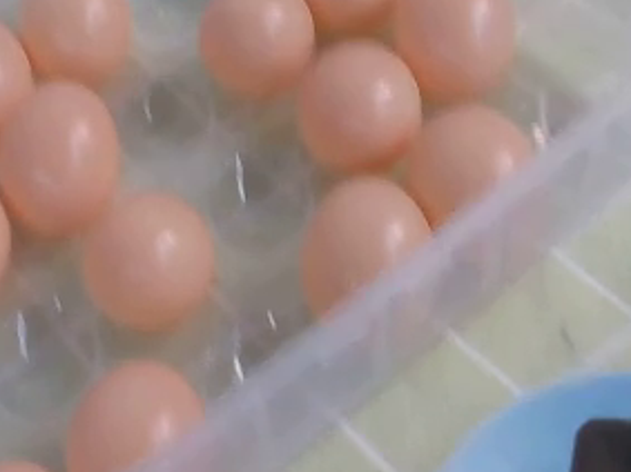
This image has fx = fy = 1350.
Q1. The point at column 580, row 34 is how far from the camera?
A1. About 19.8 in

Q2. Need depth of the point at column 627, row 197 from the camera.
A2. About 18.8 in

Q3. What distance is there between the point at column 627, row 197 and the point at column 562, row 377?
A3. About 3.2 in

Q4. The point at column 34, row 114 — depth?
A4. About 17.4 in

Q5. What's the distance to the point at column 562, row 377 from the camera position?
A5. About 16.9 in

